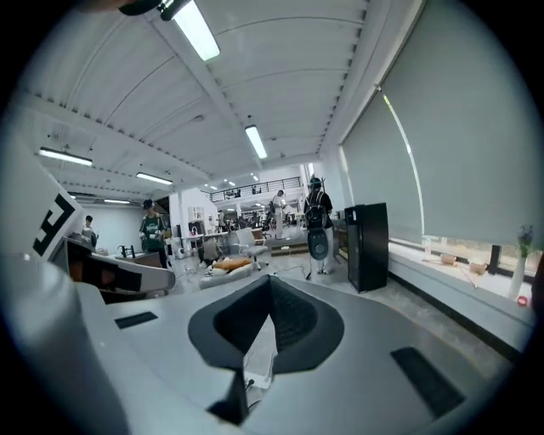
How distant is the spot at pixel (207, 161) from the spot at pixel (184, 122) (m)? 1.581 metres
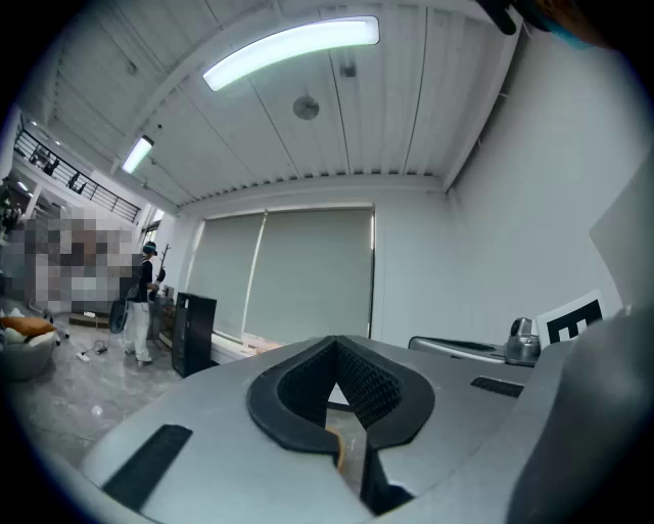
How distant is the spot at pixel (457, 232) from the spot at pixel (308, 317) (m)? 2.124 metres
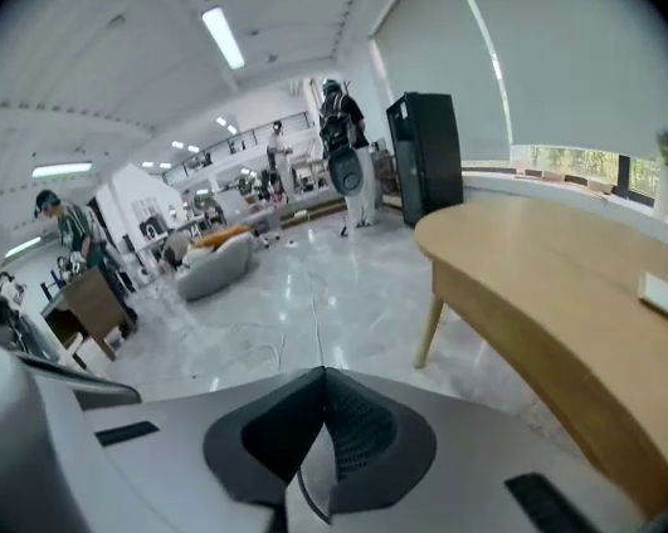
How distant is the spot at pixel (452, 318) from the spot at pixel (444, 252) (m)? 0.564 metres
